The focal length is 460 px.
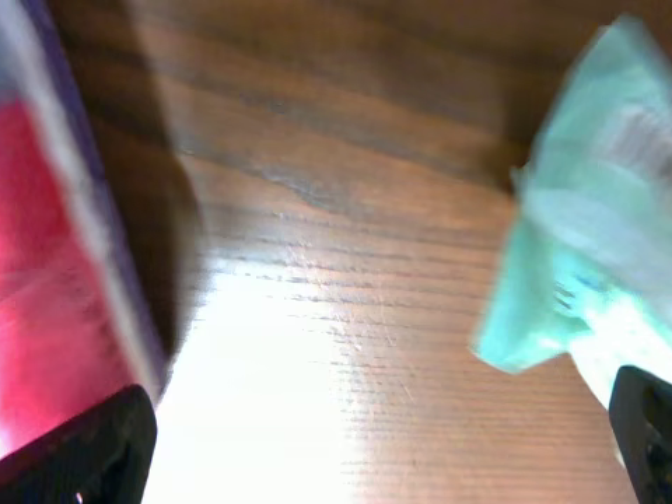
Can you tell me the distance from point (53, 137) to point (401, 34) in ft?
0.289

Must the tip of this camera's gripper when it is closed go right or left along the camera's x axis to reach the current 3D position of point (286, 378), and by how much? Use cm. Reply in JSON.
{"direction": "left", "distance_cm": 2.3}

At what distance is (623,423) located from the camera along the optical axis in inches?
3.40

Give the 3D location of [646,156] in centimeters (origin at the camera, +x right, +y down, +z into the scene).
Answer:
(9.2, -2.8, 12.7)

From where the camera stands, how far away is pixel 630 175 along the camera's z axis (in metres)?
0.127

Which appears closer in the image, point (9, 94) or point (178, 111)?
point (9, 94)

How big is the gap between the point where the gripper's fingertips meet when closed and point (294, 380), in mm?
64

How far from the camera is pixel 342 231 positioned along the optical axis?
0.138 m

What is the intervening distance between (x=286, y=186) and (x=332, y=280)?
0.107 feet

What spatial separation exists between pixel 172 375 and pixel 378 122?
10.3 cm

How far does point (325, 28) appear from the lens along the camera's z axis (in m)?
0.119

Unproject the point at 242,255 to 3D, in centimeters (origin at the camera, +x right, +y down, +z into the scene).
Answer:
(-2.7, 0.1, 13.9)

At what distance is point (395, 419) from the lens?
164 mm

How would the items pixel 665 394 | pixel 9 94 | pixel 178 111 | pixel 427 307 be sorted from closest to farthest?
pixel 665 394
pixel 9 94
pixel 178 111
pixel 427 307

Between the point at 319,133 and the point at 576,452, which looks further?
the point at 576,452

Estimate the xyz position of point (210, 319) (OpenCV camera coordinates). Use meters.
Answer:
(-0.039, 0.021, 0.145)

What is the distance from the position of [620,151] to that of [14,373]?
168 millimetres

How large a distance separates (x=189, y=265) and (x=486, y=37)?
0.351ft

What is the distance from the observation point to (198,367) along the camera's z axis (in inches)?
5.93

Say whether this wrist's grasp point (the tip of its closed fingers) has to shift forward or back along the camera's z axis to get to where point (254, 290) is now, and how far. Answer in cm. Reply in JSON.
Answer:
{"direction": "forward", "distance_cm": 4.8}

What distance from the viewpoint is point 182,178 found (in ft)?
0.425

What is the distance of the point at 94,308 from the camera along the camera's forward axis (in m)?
0.119

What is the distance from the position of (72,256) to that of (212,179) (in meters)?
0.040

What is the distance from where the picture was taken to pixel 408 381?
158mm

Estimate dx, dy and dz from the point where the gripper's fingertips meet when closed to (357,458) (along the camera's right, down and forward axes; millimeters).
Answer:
(1, 42, 74)

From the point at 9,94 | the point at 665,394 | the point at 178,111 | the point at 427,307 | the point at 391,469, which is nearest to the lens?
the point at 665,394

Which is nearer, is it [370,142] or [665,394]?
[665,394]
